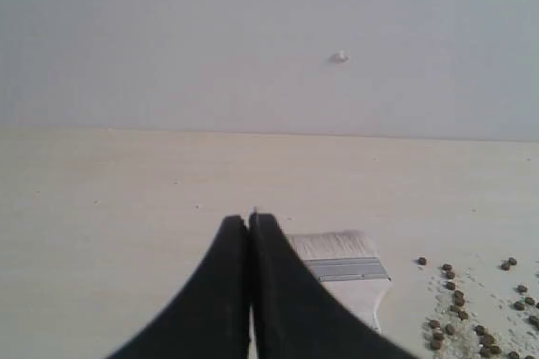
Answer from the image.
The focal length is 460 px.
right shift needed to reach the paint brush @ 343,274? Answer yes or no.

Yes.

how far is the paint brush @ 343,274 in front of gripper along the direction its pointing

Approximately 25.3cm.

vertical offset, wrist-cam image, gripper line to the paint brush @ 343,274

Down by 20.8cm.

